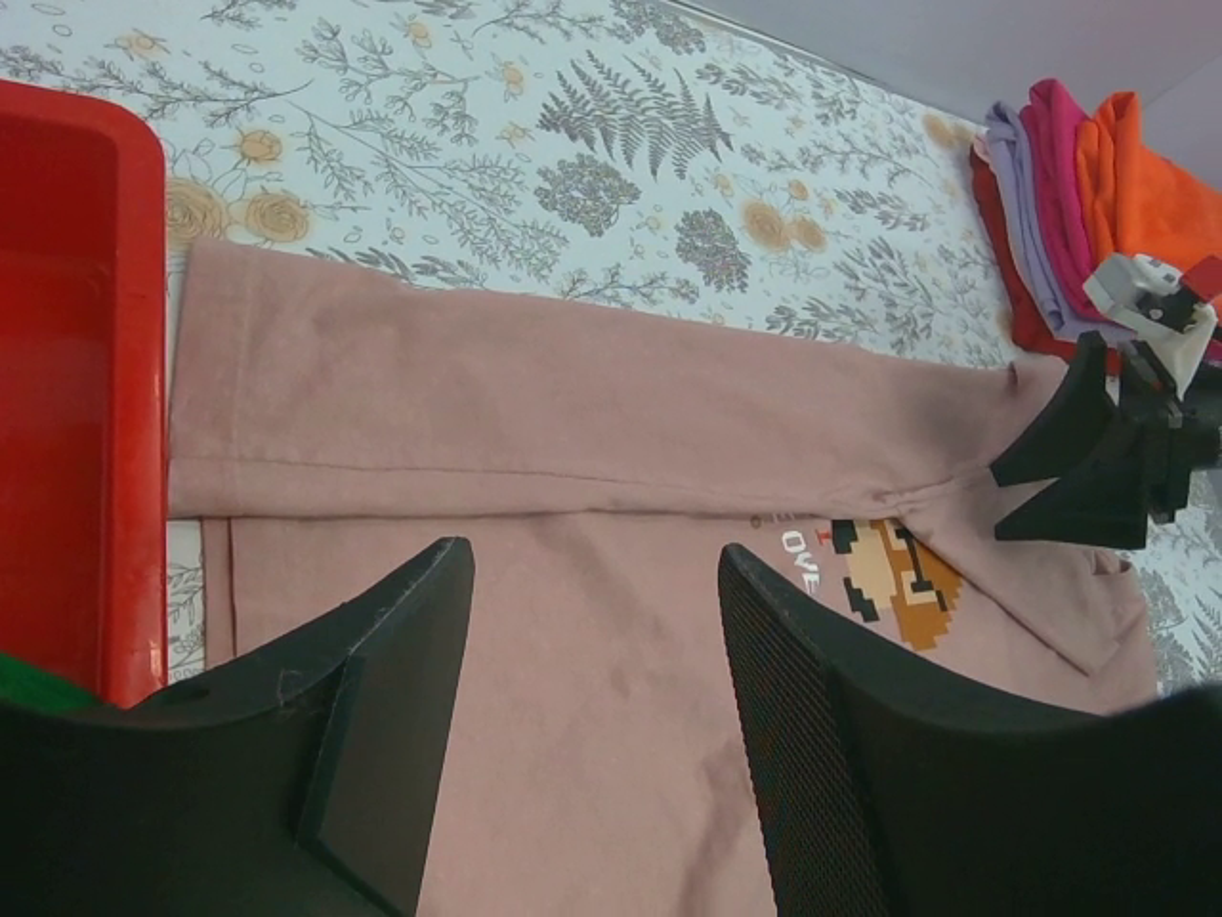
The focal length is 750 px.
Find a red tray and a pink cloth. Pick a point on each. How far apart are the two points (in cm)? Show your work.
Red tray: pixel (83, 167), depth ≈ 25.1 cm
Pink cloth: pixel (363, 415), depth ≈ 33.3 cm
Difference in the image plane ≈ 10.6 cm
Depth difference = 33.3 - 25.1 = 8.2 cm
Distance = sqrt(difference in the image plane^2 + depth difference^2) = sqrt(10.6^2 + 8.2^2) = 13.4 cm
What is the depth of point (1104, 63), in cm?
72.6
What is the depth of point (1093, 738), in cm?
4.0
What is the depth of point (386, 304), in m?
0.356
